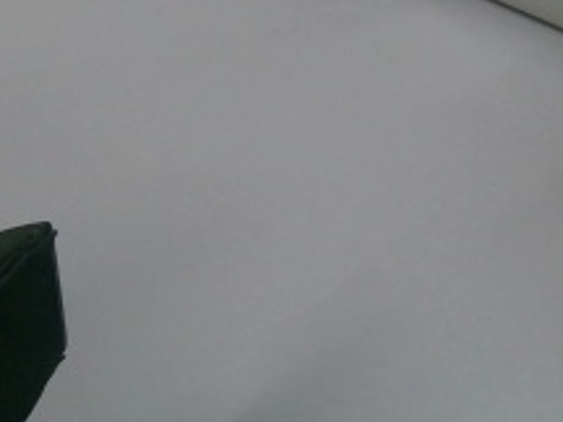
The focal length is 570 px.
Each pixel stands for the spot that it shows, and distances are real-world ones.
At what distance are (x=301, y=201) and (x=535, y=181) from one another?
0.109 metres

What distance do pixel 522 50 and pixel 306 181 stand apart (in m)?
0.201

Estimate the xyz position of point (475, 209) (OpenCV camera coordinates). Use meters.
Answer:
(0.079, -0.001, 0.231)

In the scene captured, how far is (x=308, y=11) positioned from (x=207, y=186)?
7.13 inches

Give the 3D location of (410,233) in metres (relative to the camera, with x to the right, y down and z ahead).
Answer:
(0.049, 0.008, 0.216)

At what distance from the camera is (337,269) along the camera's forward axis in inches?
7.79

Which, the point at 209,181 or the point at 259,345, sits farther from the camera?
the point at 209,181

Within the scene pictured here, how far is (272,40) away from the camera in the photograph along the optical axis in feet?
1.045

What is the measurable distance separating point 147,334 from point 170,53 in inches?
6.88

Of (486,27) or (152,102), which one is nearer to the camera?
(152,102)

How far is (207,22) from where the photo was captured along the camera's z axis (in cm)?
32.7

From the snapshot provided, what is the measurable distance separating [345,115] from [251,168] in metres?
0.063

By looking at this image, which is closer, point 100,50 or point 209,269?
point 209,269

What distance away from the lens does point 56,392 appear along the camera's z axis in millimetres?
152

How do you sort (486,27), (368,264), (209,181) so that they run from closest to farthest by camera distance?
(368,264) → (209,181) → (486,27)

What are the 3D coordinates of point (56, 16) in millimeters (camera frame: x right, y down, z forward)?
(-125, -107, 310)

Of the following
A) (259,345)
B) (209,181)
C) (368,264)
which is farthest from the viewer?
(209,181)

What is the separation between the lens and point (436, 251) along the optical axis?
21.0cm

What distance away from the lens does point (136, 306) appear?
17.6 cm

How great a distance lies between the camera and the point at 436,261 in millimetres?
207

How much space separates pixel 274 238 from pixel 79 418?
89mm

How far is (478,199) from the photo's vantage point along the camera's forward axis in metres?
0.236

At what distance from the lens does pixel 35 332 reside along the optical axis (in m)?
0.079
